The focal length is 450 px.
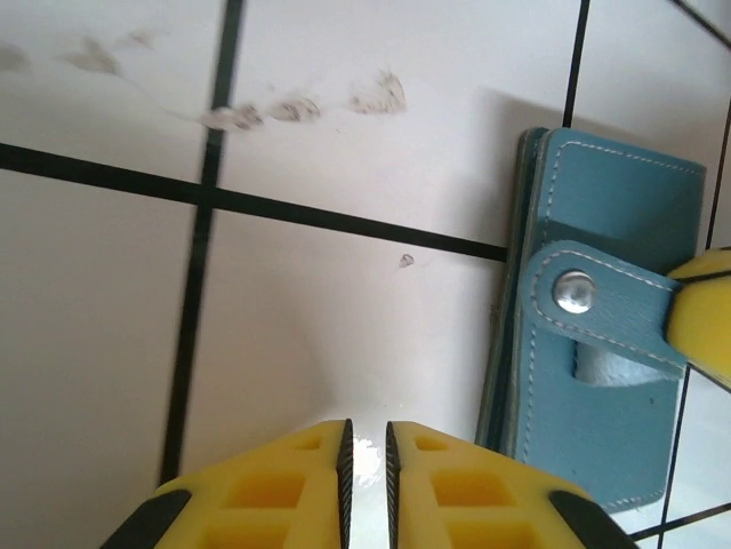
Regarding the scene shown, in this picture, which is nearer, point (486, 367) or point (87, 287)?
point (87, 287)

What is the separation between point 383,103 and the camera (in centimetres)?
10.4

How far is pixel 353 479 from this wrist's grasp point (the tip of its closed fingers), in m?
0.022

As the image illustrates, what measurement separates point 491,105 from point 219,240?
80 mm

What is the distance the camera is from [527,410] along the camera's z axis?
0.115 meters

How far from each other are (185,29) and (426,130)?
57 mm

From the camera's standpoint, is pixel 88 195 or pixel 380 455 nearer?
pixel 88 195

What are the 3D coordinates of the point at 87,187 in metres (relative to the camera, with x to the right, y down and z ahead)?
(-0.047, -0.015, 0.076)

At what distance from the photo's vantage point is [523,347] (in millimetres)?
113

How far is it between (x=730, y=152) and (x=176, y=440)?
232 mm

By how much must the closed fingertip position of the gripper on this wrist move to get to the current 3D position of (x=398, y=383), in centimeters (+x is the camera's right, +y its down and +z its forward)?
(0.7, -0.8, 2.0)

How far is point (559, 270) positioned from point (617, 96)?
8.2 cm

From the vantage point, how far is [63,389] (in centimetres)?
7.8

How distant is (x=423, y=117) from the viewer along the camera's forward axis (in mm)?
110

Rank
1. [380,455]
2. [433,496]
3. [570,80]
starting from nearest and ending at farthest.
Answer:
[433,496] < [380,455] < [570,80]

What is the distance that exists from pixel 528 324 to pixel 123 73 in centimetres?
10.0

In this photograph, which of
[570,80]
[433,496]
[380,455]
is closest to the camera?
[433,496]

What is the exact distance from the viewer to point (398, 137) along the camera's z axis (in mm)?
107

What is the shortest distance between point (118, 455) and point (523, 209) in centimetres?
11.1

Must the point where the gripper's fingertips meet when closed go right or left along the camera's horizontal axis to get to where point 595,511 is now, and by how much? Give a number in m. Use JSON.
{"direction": "right", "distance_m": 0.029}

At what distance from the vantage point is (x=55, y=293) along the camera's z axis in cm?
7.6

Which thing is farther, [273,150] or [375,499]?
[375,499]

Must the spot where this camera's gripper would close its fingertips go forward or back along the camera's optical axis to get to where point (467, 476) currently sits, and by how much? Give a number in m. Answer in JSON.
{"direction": "back", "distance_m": 0.023}

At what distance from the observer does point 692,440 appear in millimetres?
196

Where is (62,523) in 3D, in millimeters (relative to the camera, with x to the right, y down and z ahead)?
(-53, 44, 79)

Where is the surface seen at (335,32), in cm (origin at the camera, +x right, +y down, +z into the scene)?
(-0.6, -5.2, 9.6)

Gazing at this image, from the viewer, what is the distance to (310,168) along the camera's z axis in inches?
3.79
